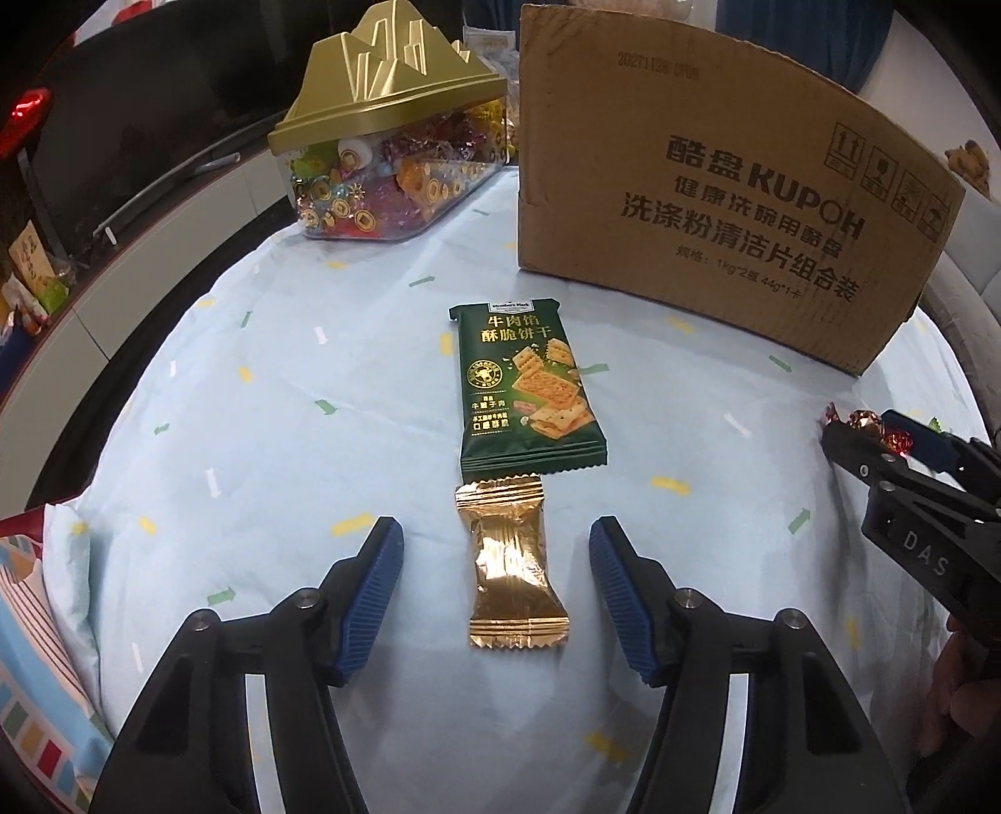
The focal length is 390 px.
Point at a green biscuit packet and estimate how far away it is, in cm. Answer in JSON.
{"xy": [530, 419], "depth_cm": 13.8}
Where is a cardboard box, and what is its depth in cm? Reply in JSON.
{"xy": [693, 168], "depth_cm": 12.2}
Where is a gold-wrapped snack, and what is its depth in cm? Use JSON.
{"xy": [516, 612], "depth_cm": 10.1}
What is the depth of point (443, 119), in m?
0.205
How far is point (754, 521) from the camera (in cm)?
12.0
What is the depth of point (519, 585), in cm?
10.5
